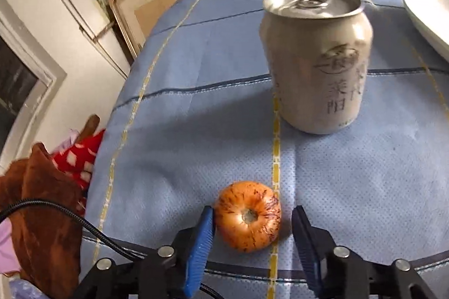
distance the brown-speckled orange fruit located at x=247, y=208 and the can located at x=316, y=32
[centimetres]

Approximately 9.6 centimeters

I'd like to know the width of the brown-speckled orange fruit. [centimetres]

Approximately 3.7 centimeters

